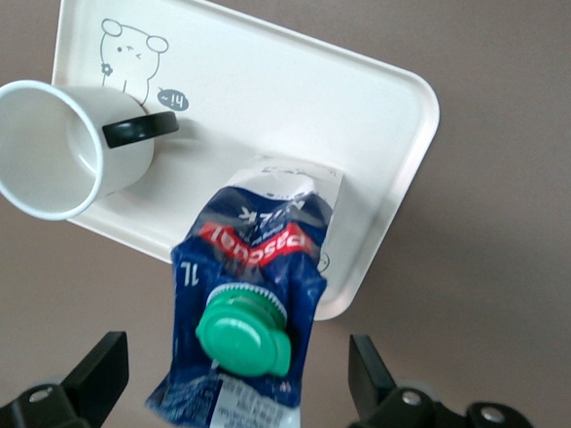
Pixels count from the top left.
If the photo is rotated 180 degrees, on which side of the cup at [60, 147] does the green cap at [239, 332] appear, left or right?
A) left B) right
Answer: A)
To put a marker next to the green cap at [239, 332] on the side farthest from the cup at [60, 147], should it go on the left or right of the green cap at [239, 332] in the photo?
A) right B) left
Answer: A)
After flipping this image so left swaps with right, is the bear drawing at [131, 52] on the left or right?
A) right B) left
Answer: A)
